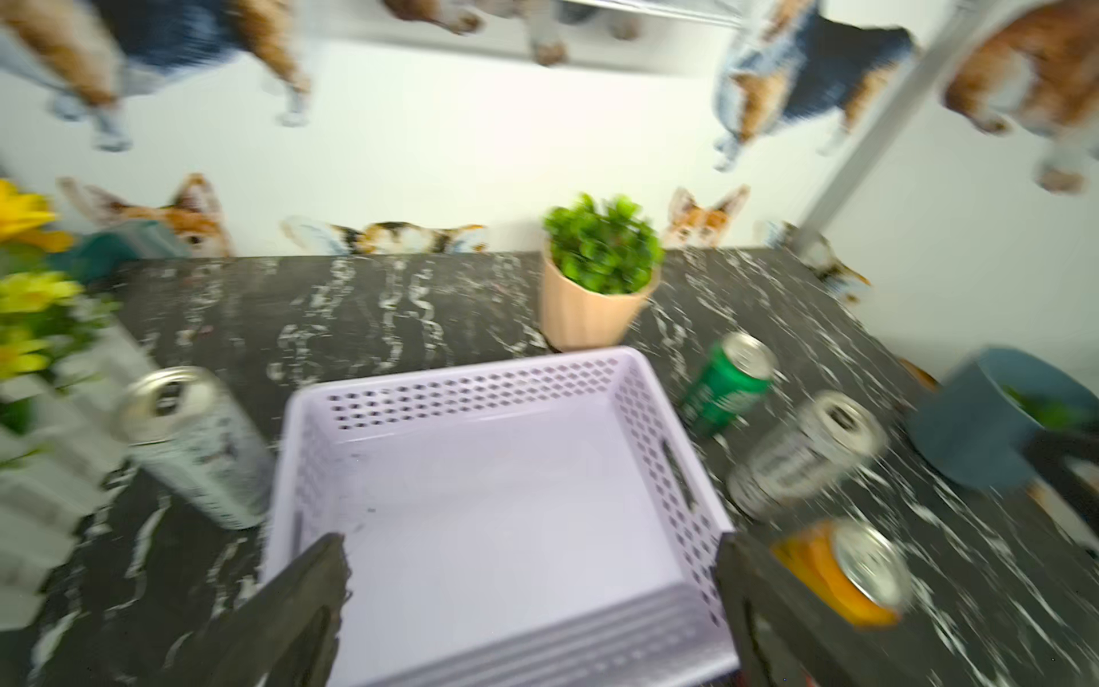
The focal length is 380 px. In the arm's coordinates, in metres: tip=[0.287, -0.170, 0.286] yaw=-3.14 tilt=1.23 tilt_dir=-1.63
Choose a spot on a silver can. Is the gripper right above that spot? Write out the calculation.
Silver can: at (830, 439)
Where the gripper would land: (476, 666)
Offset right in the picture: about 0.266 m
Offset up in the picture: about 0.128 m
Picture right, in the arm's axes = (cos(yaw), sin(yaw)) = (cos(-3.14), sin(-3.14)) = (-1.000, -0.002)
Picture up, in the arm's axes = (-sin(yaw), cos(yaw)) = (0.002, -1.000)
Move = offset right * picture right + offset up * picture up = 0.266 * (-1.000, -0.002) + 0.128 * (0.002, -1.000) = (-0.266, -0.129) m
Target = tip + move = (0.287, -0.170) + (-0.266, -0.129) = (0.021, -0.299) m
Length of the move = sqrt((-0.266)^2 + (-0.129)^2) = 0.296 m
Lined up (within 0.02 m)? 0.296 >= 0.02, so no
